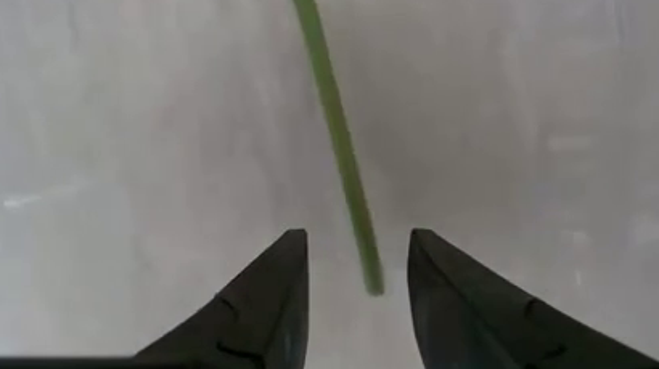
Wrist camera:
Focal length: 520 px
I'd like the distance from the camera to the spot at (201,340).
(a) 6.1 centimeters
(b) 9.7 centimeters
Answer: (a) 6.1 centimeters
Is the separation between the green stem at (317,52) and the camera under 16 centimeters?
(a) No
(b) Yes
Answer: (b) Yes
For the log: distance between the spot at (211,236) and the green stem at (317,52)?
(a) 7.8 centimeters
(b) 3.7 centimeters
(c) 5.4 centimeters
(d) 11.2 centimeters
Answer: (c) 5.4 centimeters
Range to the spot at (471,332)?
(a) 7.3 centimeters
(b) 10.9 centimeters
Answer: (a) 7.3 centimeters
Checking: how far is the spot at (26,34) from my camera right now?
(a) 28.4 centimeters
(b) 18.7 centimeters
(c) 43.1 centimeters
(d) 12.3 centimeters
Answer: (d) 12.3 centimeters
